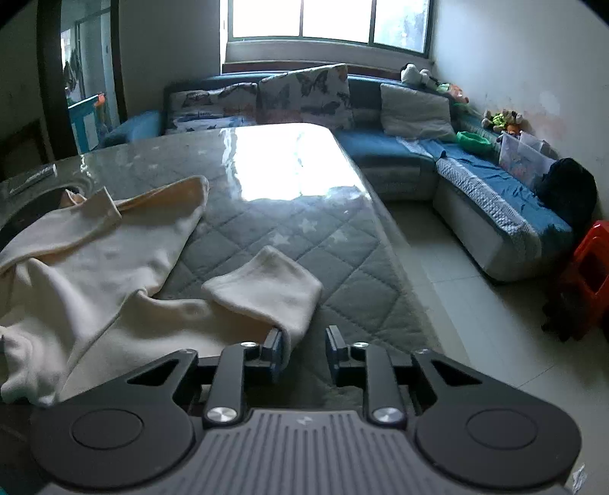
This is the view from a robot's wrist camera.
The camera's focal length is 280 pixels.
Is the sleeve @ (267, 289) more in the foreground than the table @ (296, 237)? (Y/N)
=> Y.
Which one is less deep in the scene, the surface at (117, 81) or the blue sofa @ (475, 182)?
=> The blue sofa @ (475, 182).
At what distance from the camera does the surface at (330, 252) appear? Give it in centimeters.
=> About 29.9 centimeters.
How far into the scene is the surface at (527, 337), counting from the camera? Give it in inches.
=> About 40.8 inches.
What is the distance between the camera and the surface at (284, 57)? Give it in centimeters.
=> About 219.0 centimeters.
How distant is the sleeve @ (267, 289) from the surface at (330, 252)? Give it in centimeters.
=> About 11.5 centimeters.
